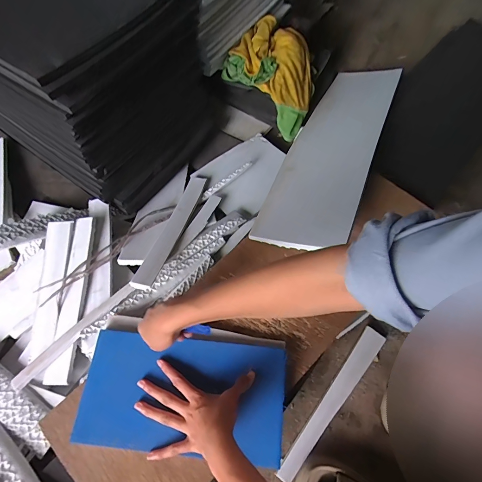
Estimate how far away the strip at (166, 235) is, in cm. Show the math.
Opposite edges: (203, 178), (137, 289)
Real size ≈ 24.2 cm
Size in the image = √((203 - 137)² + (289 - 178)²) = 129 px
Focal length ≈ 330 px
Distance = focal length · real size / size in the image = 330 · 24.2 / 129 = 61.9 cm
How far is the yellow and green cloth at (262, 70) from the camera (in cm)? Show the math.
Opposite edges: (229, 51), (302, 124)
Real size ≈ 23.0 cm
Size in the image = √((302 - 229)² + (124 - 51)²) = 103 px
Distance = focal length · real size / size in the image = 330 · 23.0 / 103 = 73.7 cm
